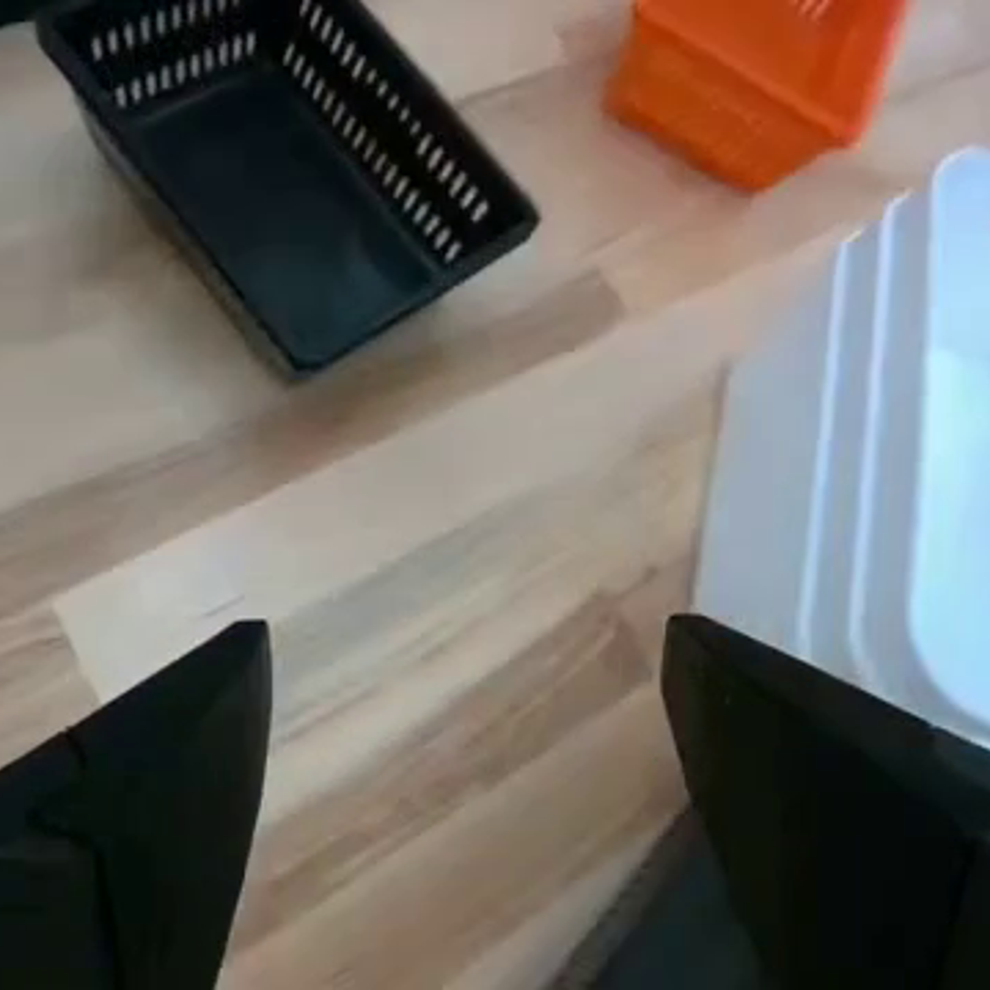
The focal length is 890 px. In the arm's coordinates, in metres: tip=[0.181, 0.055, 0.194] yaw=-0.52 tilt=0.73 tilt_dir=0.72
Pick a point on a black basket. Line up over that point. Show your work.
Black basket: at (317, 180)
Where the gripper would land: (247, 755)
Error right in the picture ≈ 0.016 m
Error up in the picture ≈ 0.233 m
Picture right, in the arm's axes = (cos(yaw), sin(yaw)) = (cos(-0.52), sin(-0.52)) = (0.868, -0.497)
Picture up, in the arm's axes = (-sin(yaw), cos(yaw)) = (0.497, 0.868)
Move = error right × picture right + error up × picture up = 0.016 × (0.868, -0.497) + 0.233 × (0.497, 0.868) = (0.130, 0.194) m
Goal = tip + move = (0.181, 0.055) + (0.130, 0.194) = (0.311, 0.249) m
Distance to move = √(0.130² + 0.194²) = 0.234 m
Lined up before moving (within 0.02 m)? 0.234 ≥ 0.02, so no
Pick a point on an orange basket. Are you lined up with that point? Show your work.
Orange basket: at (746, 83)
Where the gripper would land: (247, 755)
Error right in the picture ≈ 0.195 m
Error up in the picture ≈ 0.281 m
Picture right, in the arm's axes = (cos(yaw), sin(yaw)) = (cos(-0.52), sin(-0.52)) = (0.868, -0.497)
Picture up, in the arm's axes = (-sin(yaw), cos(yaw)) = (0.497, 0.868)
Move = error right × picture right + error up × picture up = 0.195 × (0.868, -0.497) + 0.281 × (0.497, 0.868) = (0.309, 0.147) m
Goal = tip + move = (0.181, 0.055) + (0.309, 0.147) = (0.490, 0.202) m
Distance to move = √(0.309² + 0.147²) = 0.342 m
Lined up (within 0.02 m)? 0.342 ≥ 0.02, so no
